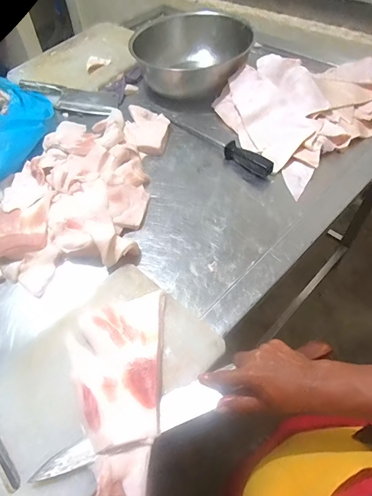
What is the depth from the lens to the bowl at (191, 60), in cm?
94.3
